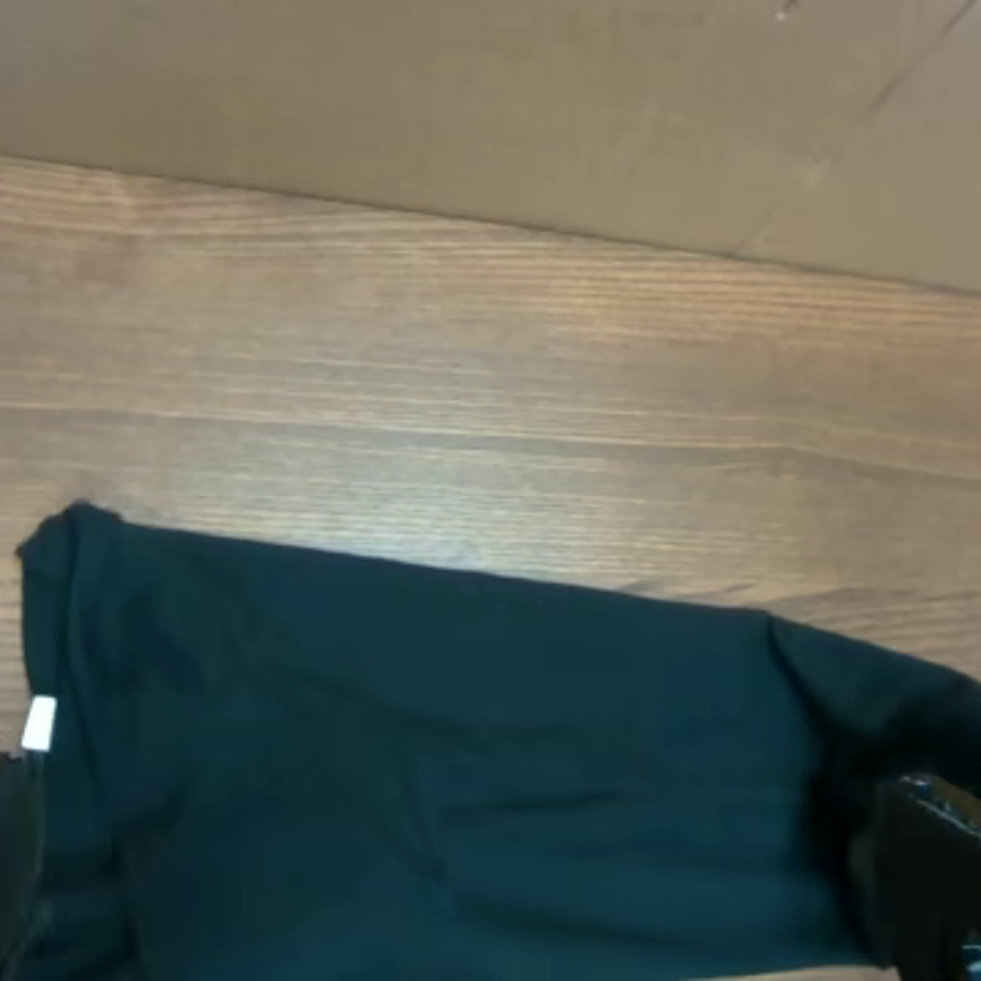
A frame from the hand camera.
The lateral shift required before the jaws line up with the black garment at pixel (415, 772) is three centimetres left.
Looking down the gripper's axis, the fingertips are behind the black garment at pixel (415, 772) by thirty centimetres.
